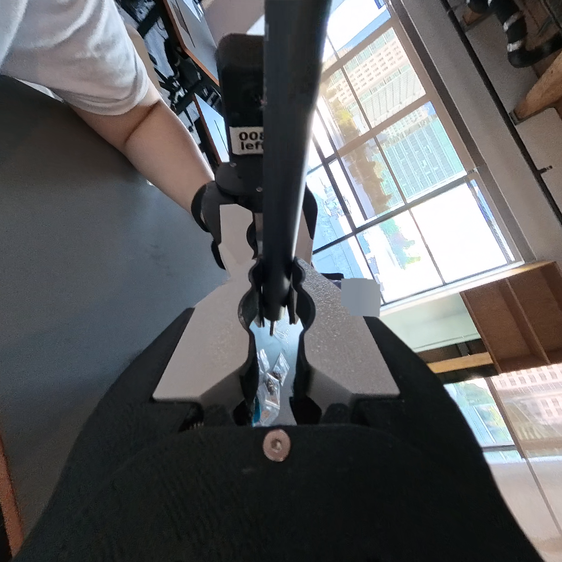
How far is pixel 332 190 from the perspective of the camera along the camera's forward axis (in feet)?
12.254

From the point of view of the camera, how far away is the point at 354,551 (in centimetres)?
3.8

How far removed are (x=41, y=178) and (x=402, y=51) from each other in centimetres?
460.0

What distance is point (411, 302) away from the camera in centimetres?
310.5

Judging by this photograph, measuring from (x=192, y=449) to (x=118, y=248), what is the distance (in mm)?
320

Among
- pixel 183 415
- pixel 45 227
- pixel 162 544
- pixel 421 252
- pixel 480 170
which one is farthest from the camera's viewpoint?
pixel 421 252

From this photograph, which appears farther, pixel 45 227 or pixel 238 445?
pixel 45 227

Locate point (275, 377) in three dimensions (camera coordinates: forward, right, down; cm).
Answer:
(47.4, -1.1, 19.4)

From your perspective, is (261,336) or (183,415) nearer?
(183,415)

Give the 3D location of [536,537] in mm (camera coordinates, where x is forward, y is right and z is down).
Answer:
(2806, 3046, 3053)

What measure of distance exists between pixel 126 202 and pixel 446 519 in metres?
0.414

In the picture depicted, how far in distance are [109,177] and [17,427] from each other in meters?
0.297

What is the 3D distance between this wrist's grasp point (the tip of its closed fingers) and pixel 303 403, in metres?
0.419

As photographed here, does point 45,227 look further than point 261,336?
No

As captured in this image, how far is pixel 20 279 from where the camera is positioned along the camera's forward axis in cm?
20.9

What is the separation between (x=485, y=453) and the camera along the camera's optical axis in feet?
10.190

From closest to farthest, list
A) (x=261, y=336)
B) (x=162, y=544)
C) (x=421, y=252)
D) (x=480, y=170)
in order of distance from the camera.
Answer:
(x=162, y=544), (x=261, y=336), (x=480, y=170), (x=421, y=252)

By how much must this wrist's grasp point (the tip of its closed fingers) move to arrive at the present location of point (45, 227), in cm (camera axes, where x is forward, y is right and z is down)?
(8.7, -23.8, -4.1)

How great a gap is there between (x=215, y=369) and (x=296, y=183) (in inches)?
2.79

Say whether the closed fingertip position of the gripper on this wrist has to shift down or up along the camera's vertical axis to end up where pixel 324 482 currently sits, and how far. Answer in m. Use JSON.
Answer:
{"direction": "down", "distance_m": 0.051}

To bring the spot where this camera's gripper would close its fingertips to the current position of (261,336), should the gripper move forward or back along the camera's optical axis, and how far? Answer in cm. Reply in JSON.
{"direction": "forward", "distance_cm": 33.7}

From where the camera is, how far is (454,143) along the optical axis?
295.4 cm

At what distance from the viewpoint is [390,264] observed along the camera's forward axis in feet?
11.355

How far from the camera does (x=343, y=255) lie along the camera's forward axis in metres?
3.733

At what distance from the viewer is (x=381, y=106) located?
3355 millimetres

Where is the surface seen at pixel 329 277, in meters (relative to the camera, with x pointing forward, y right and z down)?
(2.614, 0.540, -0.044)

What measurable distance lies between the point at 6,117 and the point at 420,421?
0.423 metres
